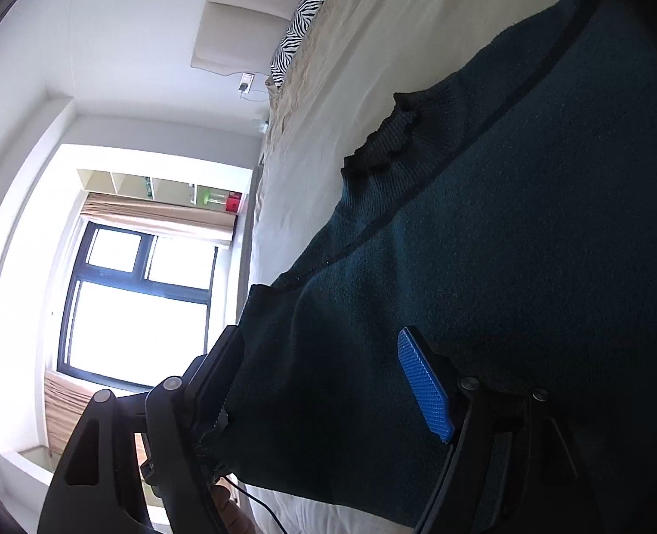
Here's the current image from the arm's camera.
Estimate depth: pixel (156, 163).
~185.4 centimeters

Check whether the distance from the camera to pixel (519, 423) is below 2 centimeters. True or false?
false

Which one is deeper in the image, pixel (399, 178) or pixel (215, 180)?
pixel (215, 180)

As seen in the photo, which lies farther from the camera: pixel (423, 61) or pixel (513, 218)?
pixel (423, 61)

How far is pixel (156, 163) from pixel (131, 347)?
~179.6 centimeters

